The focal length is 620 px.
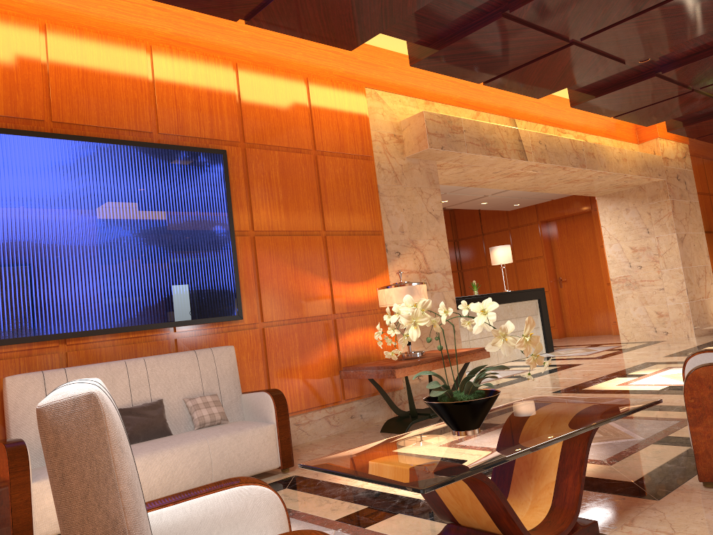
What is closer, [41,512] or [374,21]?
[41,512]

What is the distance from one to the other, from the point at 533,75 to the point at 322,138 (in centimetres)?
230

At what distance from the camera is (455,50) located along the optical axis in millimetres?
5525

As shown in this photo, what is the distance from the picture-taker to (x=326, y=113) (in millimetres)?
6195

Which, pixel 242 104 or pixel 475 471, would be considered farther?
pixel 242 104

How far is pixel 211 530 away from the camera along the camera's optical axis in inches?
68.8

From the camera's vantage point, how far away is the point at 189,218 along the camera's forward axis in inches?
195

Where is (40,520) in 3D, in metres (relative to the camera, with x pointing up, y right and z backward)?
(-1.50, -1.71, -3.34)

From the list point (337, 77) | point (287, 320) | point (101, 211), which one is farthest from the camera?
point (337, 77)

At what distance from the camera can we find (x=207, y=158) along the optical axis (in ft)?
16.9

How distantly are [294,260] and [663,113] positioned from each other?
5.93 meters

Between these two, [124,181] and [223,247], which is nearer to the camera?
[124,181]

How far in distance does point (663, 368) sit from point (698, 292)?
4.34 meters

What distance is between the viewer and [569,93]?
302 inches

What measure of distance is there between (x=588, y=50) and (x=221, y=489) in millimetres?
5505

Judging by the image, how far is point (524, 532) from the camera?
2323 millimetres

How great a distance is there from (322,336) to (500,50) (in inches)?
122

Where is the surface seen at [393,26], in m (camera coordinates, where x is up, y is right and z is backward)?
(1.80, 0.30, -5.12)

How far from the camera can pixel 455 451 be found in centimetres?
234

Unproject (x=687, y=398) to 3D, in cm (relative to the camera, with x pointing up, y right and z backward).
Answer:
(-77, 164, -305)

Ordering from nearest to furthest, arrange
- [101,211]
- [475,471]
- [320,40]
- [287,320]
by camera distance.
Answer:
[475,471] → [101,211] → [320,40] → [287,320]

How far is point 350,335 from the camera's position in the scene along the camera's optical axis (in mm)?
5914

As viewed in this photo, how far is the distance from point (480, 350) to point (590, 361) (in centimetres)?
378
